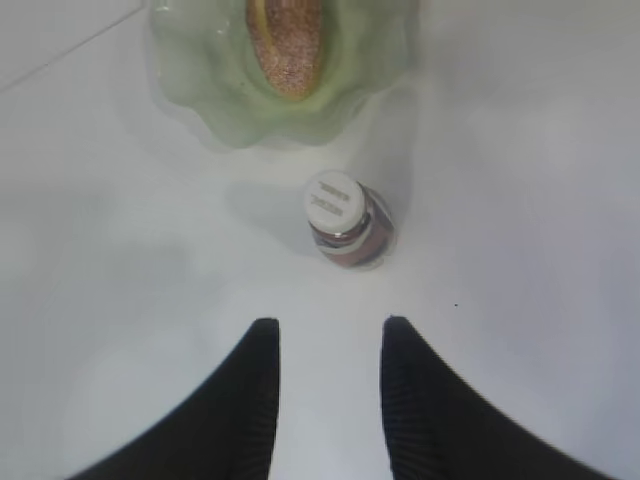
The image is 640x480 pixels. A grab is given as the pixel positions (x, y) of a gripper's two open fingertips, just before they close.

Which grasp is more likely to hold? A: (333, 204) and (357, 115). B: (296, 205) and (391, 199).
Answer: B

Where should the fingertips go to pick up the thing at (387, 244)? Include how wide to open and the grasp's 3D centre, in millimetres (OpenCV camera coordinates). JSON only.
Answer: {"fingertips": [[309, 254], [386, 191]], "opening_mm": 57, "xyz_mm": [15, 0, 279]}

